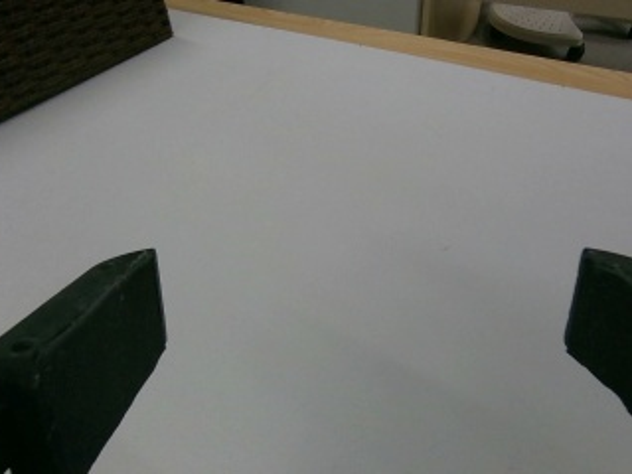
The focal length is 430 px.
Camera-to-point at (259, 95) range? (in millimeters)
388
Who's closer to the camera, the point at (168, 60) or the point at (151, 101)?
point at (151, 101)
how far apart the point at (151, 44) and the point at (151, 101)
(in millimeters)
129
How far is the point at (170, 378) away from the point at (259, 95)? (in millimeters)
268
